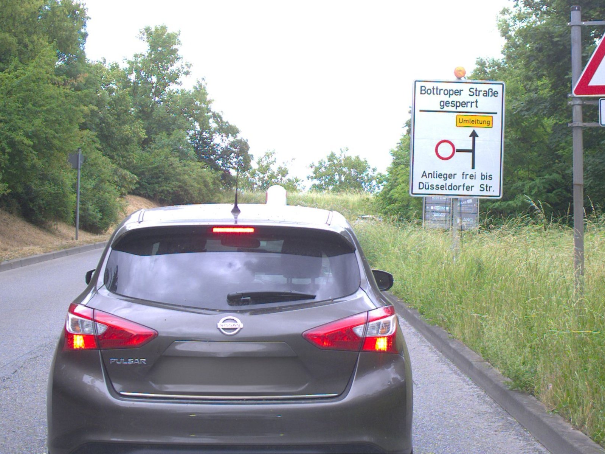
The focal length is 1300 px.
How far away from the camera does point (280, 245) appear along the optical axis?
6253 mm

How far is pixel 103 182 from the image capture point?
4935 cm

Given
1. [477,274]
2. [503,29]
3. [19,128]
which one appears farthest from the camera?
[503,29]

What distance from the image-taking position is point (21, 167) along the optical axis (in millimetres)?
33930

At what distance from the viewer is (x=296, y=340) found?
5841 millimetres

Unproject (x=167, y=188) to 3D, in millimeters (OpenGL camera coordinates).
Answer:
(-7448, 2070, -71397)

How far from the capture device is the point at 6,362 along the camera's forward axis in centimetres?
1230

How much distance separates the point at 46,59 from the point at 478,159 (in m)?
18.2

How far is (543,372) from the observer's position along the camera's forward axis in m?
9.71

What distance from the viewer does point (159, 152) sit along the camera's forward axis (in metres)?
74.1

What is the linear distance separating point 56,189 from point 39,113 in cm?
729

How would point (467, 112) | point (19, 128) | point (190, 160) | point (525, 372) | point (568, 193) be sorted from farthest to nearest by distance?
point (190, 160) > point (568, 193) > point (19, 128) > point (467, 112) > point (525, 372)

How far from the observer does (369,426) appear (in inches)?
229

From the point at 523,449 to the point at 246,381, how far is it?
3.00 meters

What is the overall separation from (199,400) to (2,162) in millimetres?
29630

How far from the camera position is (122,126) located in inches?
2348

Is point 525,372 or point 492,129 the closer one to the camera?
point 525,372

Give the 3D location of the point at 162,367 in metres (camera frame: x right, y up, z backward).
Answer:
(-0.63, -0.62, -5.82)

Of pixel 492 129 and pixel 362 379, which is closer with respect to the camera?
pixel 362 379

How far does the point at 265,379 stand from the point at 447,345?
855cm

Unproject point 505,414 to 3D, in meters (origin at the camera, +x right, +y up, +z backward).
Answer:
(1.51, -1.38, -9.66)

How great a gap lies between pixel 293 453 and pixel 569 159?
34608 millimetres

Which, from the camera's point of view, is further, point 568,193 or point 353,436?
point 568,193
